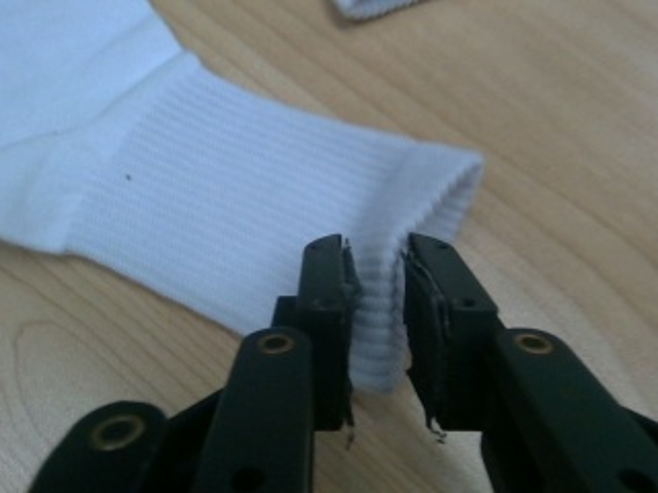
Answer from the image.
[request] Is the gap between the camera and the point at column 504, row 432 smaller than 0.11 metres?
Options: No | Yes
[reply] Yes
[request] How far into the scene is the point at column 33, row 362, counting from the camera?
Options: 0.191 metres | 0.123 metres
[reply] 0.123 metres
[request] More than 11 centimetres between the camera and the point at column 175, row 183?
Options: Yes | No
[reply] Yes
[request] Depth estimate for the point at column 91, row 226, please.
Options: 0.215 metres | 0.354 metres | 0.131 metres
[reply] 0.131 metres
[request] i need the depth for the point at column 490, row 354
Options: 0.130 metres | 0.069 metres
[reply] 0.069 metres
